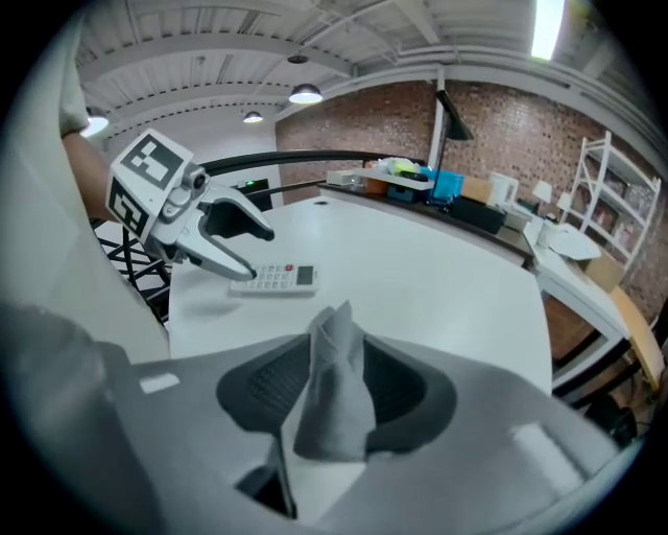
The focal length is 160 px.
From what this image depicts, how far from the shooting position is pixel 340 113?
2676 millimetres

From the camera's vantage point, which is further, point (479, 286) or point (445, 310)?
point (479, 286)

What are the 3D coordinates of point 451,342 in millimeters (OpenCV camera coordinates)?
(137, 100, 151)

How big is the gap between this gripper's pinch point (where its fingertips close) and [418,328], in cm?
12.8

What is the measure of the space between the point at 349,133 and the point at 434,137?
182.8cm

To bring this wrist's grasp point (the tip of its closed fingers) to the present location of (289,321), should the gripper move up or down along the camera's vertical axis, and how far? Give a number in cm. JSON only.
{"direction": "down", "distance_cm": 2.4}

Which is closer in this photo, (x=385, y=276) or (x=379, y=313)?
(x=379, y=313)

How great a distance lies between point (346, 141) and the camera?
2953mm

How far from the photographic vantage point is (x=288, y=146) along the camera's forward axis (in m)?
4.364

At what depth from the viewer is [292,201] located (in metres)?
5.377

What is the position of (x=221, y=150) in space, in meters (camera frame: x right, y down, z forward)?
(-3.597, -3.359, 3.613)

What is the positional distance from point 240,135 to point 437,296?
6266mm

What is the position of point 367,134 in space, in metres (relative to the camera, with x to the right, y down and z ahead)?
(0.590, -2.435, 2.549)

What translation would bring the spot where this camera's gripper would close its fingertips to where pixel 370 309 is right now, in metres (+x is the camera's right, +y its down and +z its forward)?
(0.049, 0.013, 0.089)

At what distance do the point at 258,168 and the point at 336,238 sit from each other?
238.24 inches

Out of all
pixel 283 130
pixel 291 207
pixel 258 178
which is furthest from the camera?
pixel 258 178

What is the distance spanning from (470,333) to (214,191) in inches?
14.71

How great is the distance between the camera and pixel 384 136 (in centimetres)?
236.2

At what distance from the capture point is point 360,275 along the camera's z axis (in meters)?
0.250

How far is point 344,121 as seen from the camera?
2.720 meters

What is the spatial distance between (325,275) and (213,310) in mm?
178

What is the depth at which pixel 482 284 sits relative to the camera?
22.3 cm

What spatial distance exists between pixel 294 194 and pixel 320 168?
5.490ft

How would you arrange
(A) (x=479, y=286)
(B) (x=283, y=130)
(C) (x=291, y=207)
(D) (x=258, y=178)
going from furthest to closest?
(D) (x=258, y=178)
(B) (x=283, y=130)
(C) (x=291, y=207)
(A) (x=479, y=286)

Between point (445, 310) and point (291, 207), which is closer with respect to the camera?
point (445, 310)

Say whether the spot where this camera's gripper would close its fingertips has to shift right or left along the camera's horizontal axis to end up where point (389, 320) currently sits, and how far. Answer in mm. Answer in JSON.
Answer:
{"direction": "right", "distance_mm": 72}

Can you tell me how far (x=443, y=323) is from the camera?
0.173 metres
